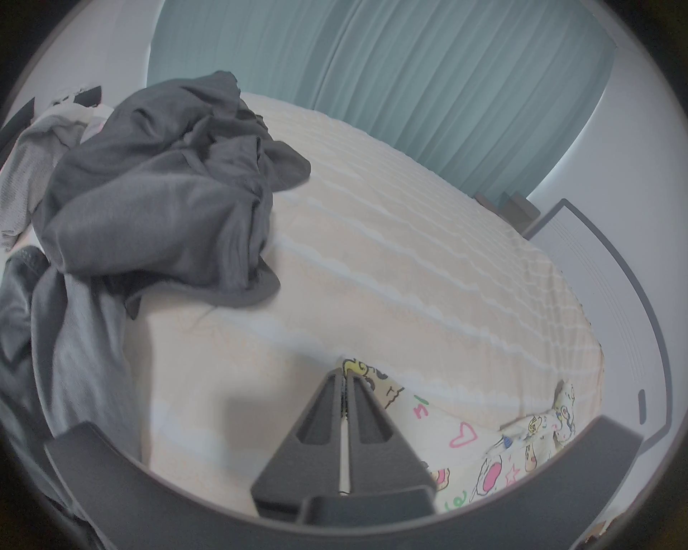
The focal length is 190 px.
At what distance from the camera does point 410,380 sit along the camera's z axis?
0.397 ft

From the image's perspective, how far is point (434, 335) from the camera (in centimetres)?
16.0

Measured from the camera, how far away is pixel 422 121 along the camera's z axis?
2.957ft

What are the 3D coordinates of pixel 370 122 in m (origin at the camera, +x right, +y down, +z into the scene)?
(0.174, -0.970, 0.970)

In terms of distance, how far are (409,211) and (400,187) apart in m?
0.11

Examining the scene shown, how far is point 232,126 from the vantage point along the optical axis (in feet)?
0.46

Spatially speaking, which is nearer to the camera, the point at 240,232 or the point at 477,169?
the point at 240,232

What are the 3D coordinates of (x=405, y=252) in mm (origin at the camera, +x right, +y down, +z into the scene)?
(79, -29, 227)

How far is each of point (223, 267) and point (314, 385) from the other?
84 millimetres

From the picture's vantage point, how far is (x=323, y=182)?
25.9cm

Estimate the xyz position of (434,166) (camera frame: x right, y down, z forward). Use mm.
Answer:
(640, -760, 1104)

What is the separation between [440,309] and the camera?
18.7cm

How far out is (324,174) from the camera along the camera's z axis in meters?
0.28

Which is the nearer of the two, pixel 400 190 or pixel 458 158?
pixel 400 190

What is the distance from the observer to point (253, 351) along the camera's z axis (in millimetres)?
100

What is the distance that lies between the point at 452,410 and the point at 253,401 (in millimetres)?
146

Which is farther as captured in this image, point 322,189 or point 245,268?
point 322,189

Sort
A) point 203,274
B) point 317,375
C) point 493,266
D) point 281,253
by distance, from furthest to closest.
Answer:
1. point 493,266
2. point 281,253
3. point 317,375
4. point 203,274

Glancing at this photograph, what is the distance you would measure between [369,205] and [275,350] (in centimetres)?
23.7

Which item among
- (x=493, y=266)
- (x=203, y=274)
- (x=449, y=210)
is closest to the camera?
(x=203, y=274)

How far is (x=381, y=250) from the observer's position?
209 mm

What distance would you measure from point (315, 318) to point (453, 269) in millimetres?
230

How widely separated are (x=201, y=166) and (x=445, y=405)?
0.874 ft
